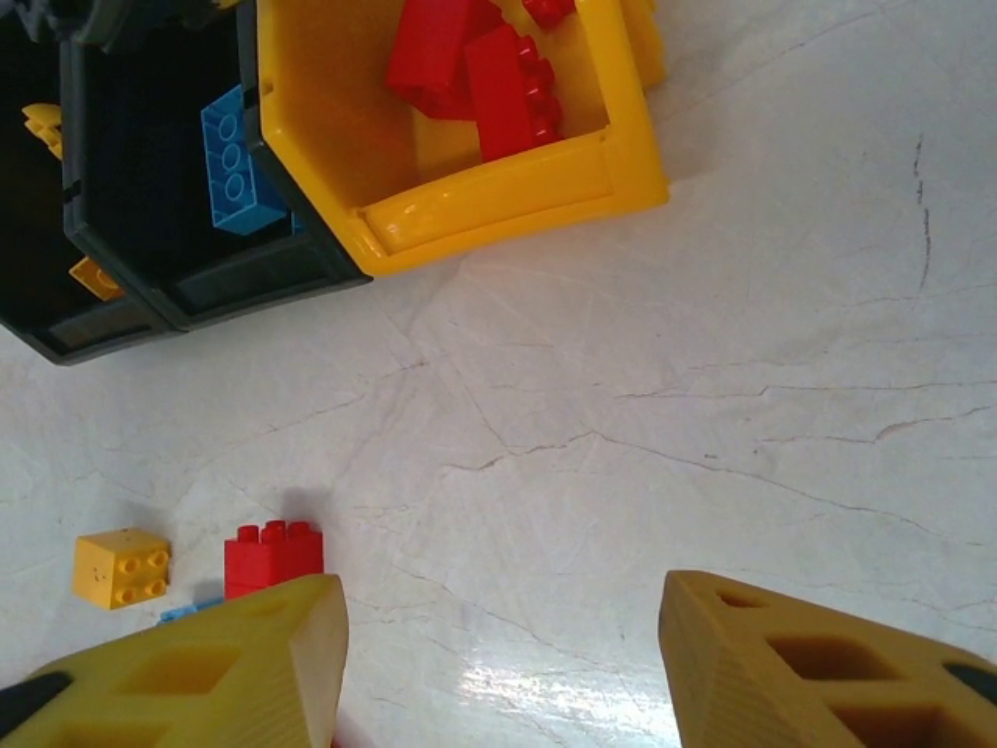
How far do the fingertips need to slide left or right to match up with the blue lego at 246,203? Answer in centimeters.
left: 12.2
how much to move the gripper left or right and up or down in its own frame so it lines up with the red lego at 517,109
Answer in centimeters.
right: 0.7; up: 6.2
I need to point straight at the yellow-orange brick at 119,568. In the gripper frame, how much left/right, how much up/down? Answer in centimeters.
left: 20.1; down: 16.3
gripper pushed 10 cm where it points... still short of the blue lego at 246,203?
yes
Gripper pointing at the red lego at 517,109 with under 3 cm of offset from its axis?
no
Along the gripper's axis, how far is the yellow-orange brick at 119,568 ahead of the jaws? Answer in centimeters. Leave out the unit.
17.7
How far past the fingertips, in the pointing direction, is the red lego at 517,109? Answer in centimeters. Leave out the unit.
16.5
